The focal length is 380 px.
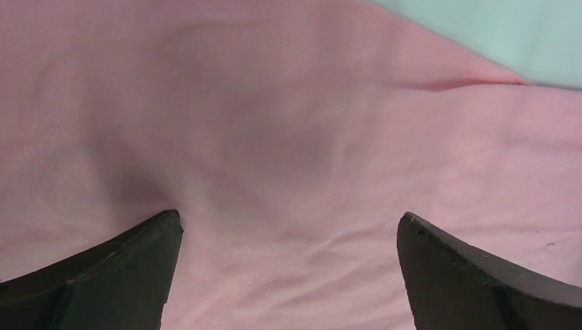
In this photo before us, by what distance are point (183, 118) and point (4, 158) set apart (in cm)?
5.9

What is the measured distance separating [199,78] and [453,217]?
0.542 feet

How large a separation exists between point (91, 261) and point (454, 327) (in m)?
0.094

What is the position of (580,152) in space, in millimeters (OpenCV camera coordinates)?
(194, -8, 253)

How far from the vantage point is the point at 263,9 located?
0.138 m

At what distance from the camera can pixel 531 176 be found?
0.782ft

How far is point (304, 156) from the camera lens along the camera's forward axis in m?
0.165

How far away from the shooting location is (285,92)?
15.2cm

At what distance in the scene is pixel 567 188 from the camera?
261mm

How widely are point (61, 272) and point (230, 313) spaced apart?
0.106 meters

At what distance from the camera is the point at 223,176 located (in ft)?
0.500

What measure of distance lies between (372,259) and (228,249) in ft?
0.273

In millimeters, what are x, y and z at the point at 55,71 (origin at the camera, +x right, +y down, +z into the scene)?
(-75, -30, 117)

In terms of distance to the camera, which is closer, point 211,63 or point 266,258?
point 211,63

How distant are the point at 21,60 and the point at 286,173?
102mm

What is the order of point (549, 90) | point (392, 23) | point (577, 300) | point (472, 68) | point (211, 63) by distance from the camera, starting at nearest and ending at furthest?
point (577, 300) < point (211, 63) < point (392, 23) < point (472, 68) < point (549, 90)

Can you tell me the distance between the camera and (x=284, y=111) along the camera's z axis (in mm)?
154

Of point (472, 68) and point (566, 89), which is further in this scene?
point (566, 89)

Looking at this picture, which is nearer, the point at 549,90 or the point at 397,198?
the point at 397,198

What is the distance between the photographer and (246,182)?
15.8cm

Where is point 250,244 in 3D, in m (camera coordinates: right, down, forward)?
(-0.018, 0.036, 0.169)

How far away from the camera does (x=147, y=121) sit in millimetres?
134

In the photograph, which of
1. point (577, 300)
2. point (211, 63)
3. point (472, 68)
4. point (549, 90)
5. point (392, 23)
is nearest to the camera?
point (577, 300)
